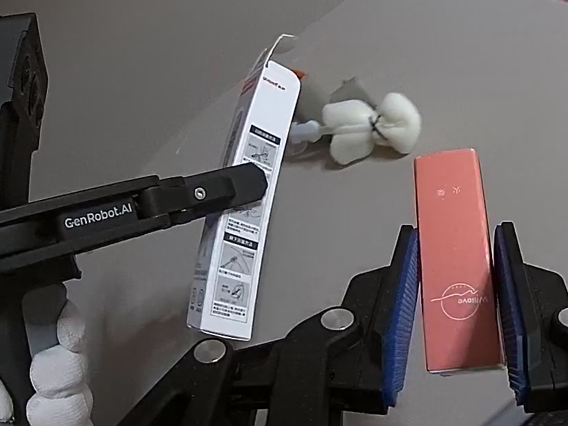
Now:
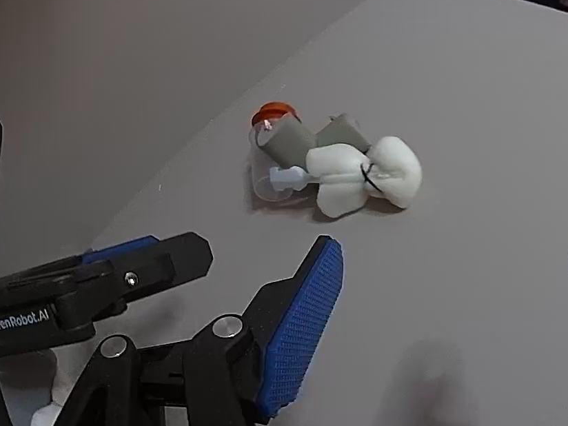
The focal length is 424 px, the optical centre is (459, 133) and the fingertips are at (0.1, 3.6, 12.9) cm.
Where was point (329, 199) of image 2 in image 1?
[341, 148]
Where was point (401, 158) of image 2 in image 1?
[404, 110]
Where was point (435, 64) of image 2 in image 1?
[435, 39]
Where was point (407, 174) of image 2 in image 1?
[409, 124]
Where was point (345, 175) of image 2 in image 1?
[356, 126]
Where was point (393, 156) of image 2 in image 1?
[398, 108]
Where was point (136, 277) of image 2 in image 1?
[204, 192]
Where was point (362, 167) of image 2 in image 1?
[371, 119]
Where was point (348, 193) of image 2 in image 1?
[357, 142]
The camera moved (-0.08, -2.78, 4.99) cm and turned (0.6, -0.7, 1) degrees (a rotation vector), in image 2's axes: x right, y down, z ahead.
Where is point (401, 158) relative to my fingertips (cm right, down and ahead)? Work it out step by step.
In image 1: (404, 110)
Lens distortion: small
Without the rotation = (404, 110) rotated by (-0.6, 0.7, -1) degrees = (409, 115)
Shift in y = 115 - 158 = -43 px
Pixels from centre = 115 - 133 = -18 px
Depth = (focal length · move down - pixels from centre · move ahead) / shift = (424 · (-2.78) - (-18) · 4.99) / (-43) = (-1178.72 - (-89.82)) / (-43) = -1088.9 / (-43) = 25.3 cm
Right of the camera = (x - centre x) · depth / focal length = (401 - 459) · 25.3 / 424 = -3.5 cm
Down from the camera = (y - centre y) · depth / focal length = (158 - 133) · 25.3 / 424 = 1.5 cm
Offset = (right, down, depth) - fingertips = (-3.5, 1.5, 25.3) - (0.1, 3.6, 12.9) = (-3.6, -2.1, 12.4) cm
Would closing now pinch that exact spot? no
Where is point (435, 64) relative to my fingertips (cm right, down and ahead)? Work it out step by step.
In image 1: (435, 39)
Lens distortion: too large to triangulate
Depth by eye ≈ 36.1 cm
Right of the camera = (x - centre x) · depth / focal length = (435 - 459) · 36.1 / 424 = -2.0 cm
Down from the camera = (y - centre y) · depth / focal length = (64 - 133) · 36.1 / 424 = -5.9 cm
Offset = (right, down, depth) - fingertips = (-2.0, -5.9, 36.1) - (0.1, 3.6, 12.9) = (-2.1, -9.5, 23.2) cm
Would closing now pinch that exact spot? no
